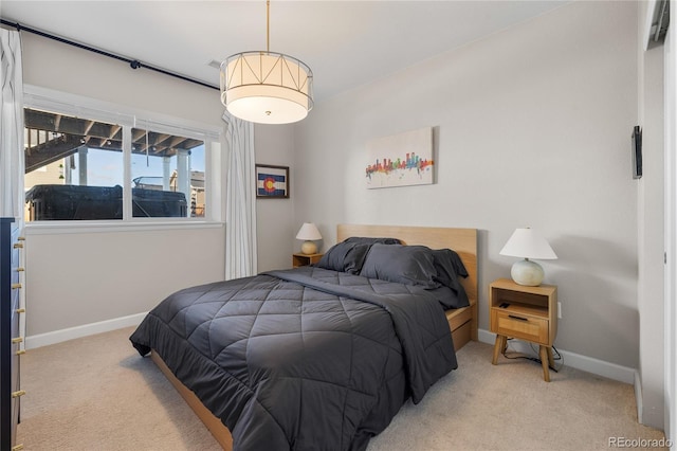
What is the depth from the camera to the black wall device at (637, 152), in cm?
181.0
